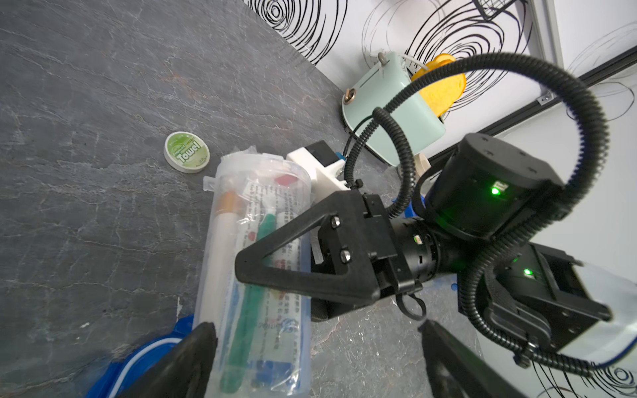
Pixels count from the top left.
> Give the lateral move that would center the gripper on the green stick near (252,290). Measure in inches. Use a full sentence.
The lateral shift required before the jaws line up with the green stick near (252,290) is 1.4 in to the left.
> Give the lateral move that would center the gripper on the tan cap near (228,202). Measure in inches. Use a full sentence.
The lateral shift required before the jaws line up with the tan cap near (228,202) is 2.4 in to the left.
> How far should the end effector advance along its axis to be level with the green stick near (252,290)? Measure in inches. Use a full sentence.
The along-axis distance from the fingertips to the green stick near (252,290) works out to 1.1 in.
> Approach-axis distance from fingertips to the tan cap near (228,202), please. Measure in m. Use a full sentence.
Counting only the direction the gripper points, the tan cap near (228,202) is ahead of the jaw tips by 0.076 m.
